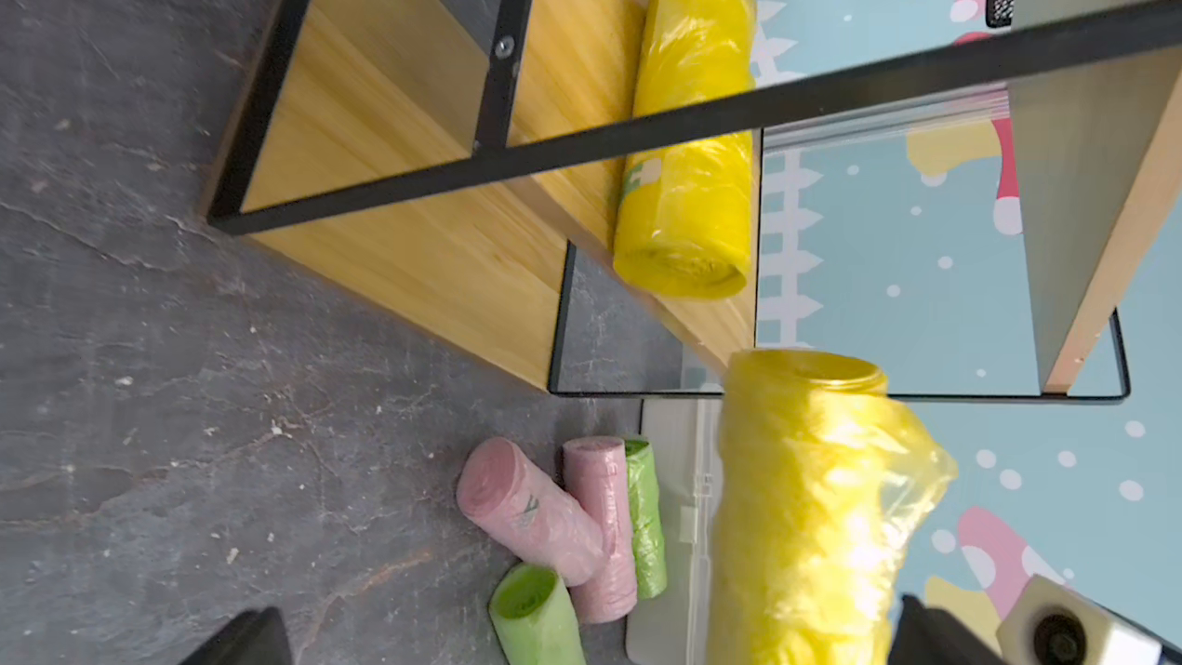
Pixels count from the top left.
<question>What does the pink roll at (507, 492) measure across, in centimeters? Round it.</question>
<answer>Around 5 cm.</answer>
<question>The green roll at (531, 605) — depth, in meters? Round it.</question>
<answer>Around 0.43 m.</answer>
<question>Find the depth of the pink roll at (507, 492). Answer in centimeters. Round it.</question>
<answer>Around 40 cm.</answer>
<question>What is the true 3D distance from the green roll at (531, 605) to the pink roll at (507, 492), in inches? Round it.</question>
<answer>Around 4 in.</answer>
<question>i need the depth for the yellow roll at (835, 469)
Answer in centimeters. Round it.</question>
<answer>Around 17 cm.</answer>
